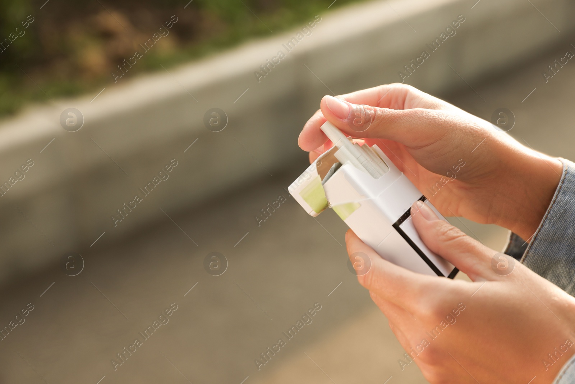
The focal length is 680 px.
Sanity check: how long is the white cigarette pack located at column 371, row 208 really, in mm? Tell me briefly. 83 mm, roughly.
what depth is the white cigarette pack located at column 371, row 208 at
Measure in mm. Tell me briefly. Roughly 307 mm.
